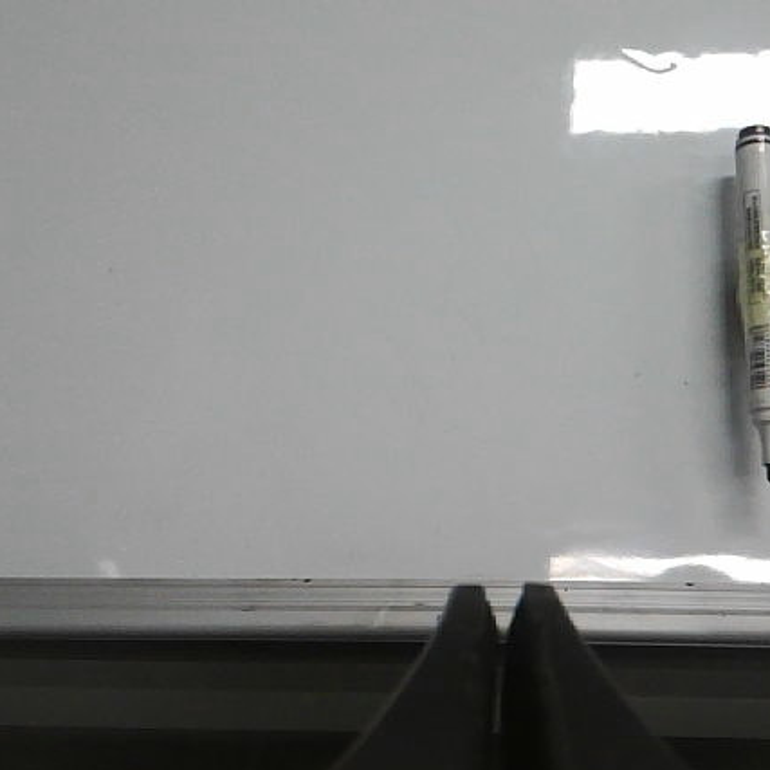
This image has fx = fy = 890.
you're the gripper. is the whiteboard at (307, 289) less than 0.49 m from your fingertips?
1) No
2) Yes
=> 2
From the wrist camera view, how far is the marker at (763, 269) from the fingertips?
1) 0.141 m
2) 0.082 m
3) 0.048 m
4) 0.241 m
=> 4
